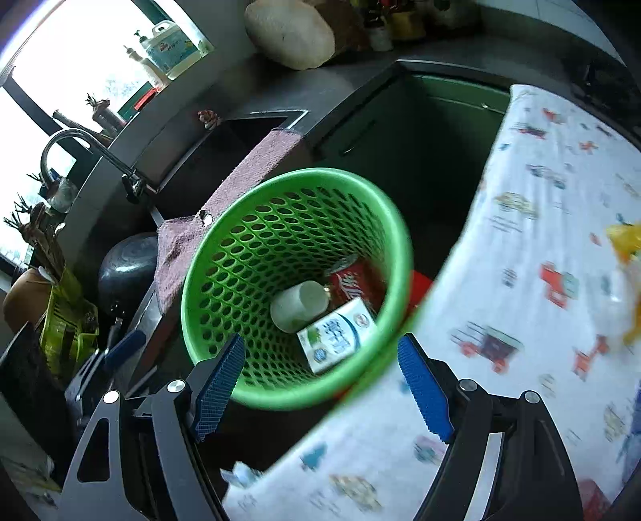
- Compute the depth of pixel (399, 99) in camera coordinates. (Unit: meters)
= 0.484
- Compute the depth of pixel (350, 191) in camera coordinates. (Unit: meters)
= 0.262
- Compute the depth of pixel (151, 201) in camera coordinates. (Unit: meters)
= 0.577
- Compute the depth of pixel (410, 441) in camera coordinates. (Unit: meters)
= 0.140
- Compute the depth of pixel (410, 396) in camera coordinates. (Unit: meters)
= 0.156
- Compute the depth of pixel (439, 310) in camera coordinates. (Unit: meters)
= 0.174
